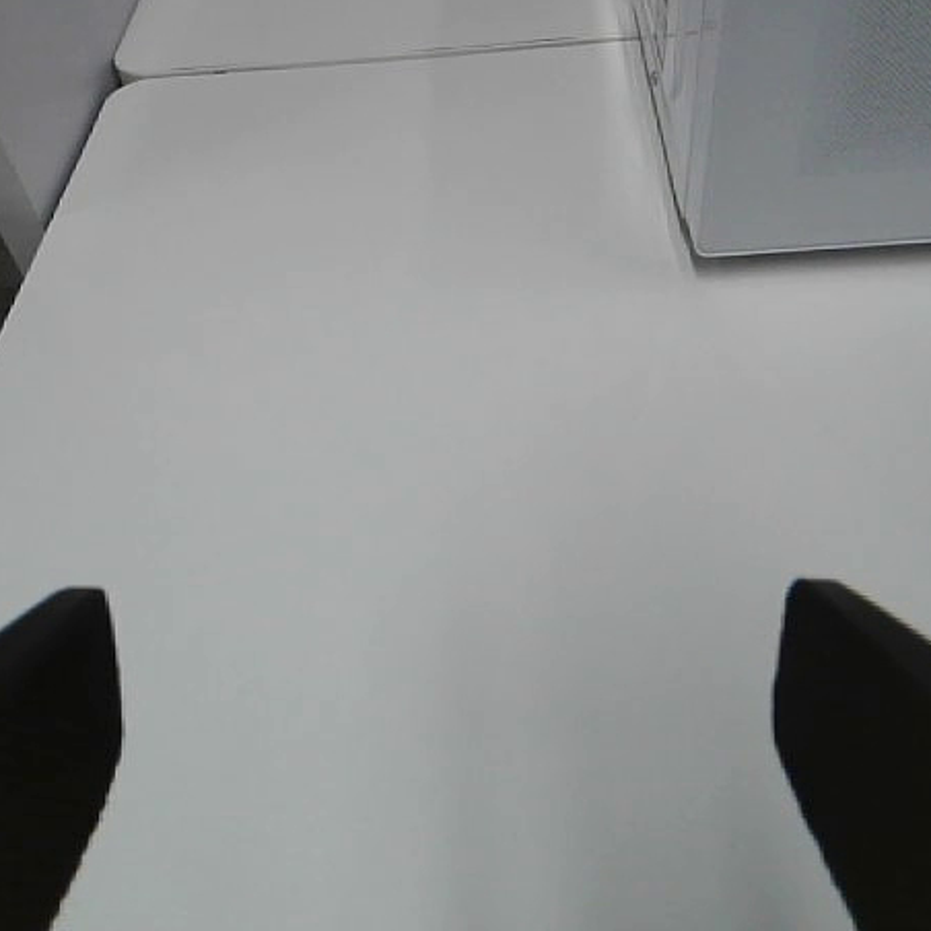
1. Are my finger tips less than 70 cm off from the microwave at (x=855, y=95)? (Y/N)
Y.
